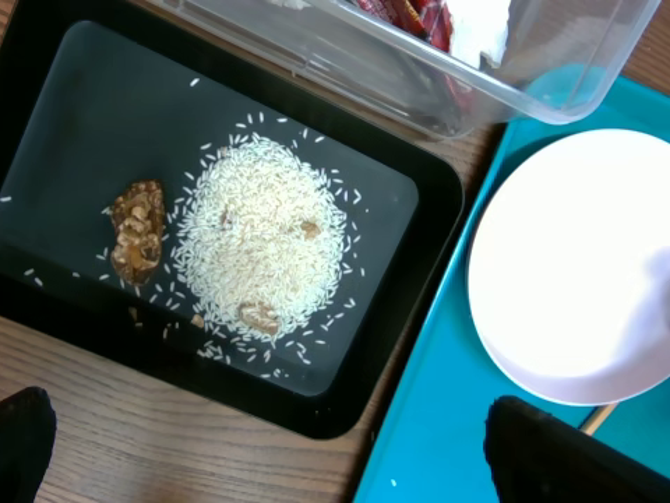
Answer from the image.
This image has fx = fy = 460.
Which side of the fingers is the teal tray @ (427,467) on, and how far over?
Right: 0.114 meters
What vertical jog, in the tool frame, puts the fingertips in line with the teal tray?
Down: 0.214 meters
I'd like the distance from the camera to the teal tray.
About 0.330 meters
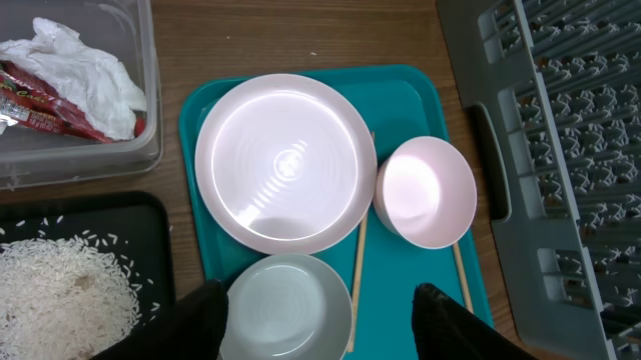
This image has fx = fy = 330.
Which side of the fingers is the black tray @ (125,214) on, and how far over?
Left: 0.178 meters
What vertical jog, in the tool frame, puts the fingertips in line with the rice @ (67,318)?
Down: 0.147 meters
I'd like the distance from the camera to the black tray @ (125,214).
About 0.294 meters
